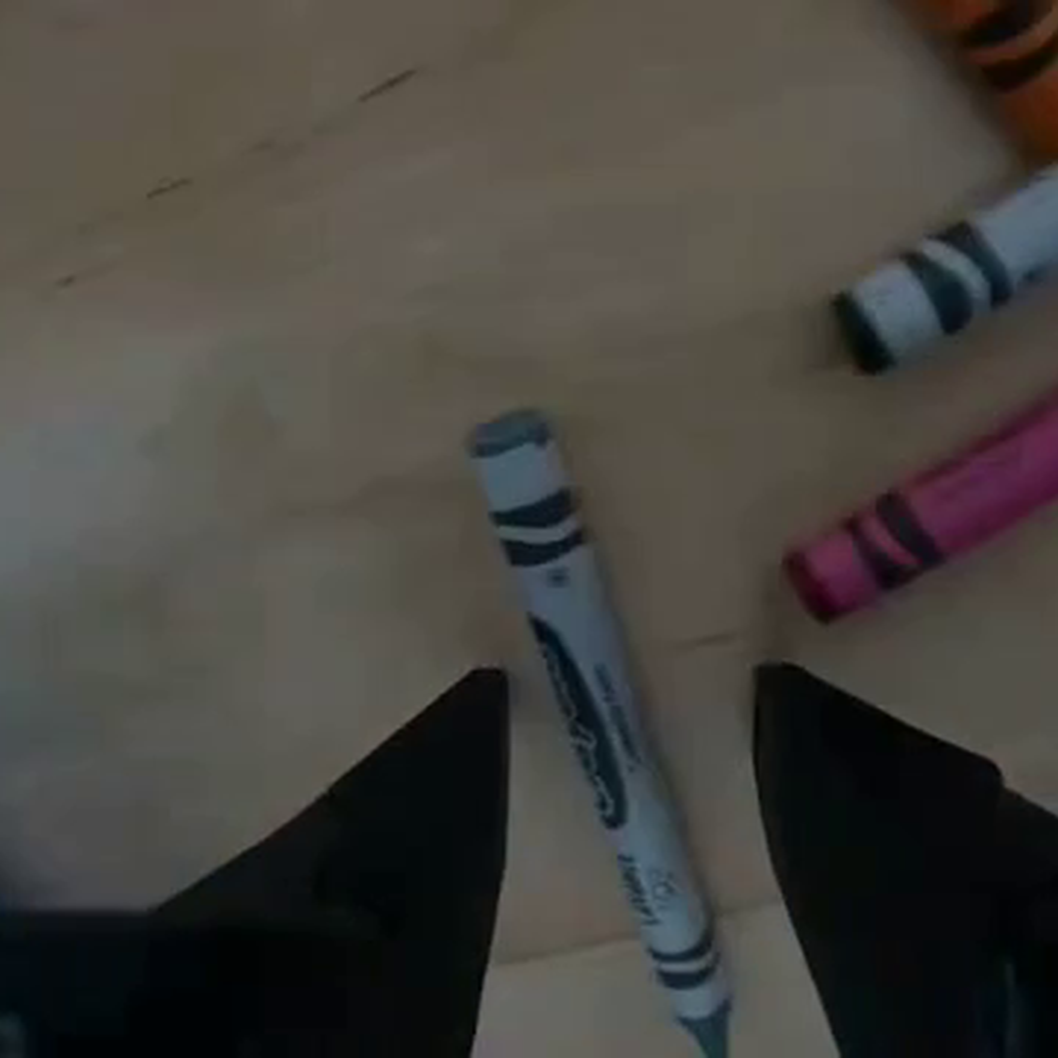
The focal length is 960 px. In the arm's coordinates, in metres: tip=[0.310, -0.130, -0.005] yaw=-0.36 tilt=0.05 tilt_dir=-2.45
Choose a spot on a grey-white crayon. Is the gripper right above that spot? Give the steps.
Grey-white crayon: pixel (518, 454)
Spot straight below the gripper: (641, 704)
Offset right in the picture ≈ -0.013 m
Offset up in the picture ≈ 0.030 m
Picture right, in the arm's axes = (cos(yaw), sin(yaw)) = (cos(-0.36), sin(-0.36)) = (0.936, -0.352)
Picture up, in the arm's axes = (-sin(yaw), cos(yaw)) = (0.352, 0.936)
Move = offset right × picture right + offset up × picture up = -0.013 × (0.936, -0.352) + 0.030 × (0.352, 0.936) = (-0.002, 0.033) m
Target = tip + move = (0.310, -0.130) + (-0.002, 0.033) = (0.308, -0.097) m
Distance to move = √((-0.002)² + 0.033²) = 0.033 m
Lined up (within 0.02 m)? 0.033 ≥ 0.02, so no
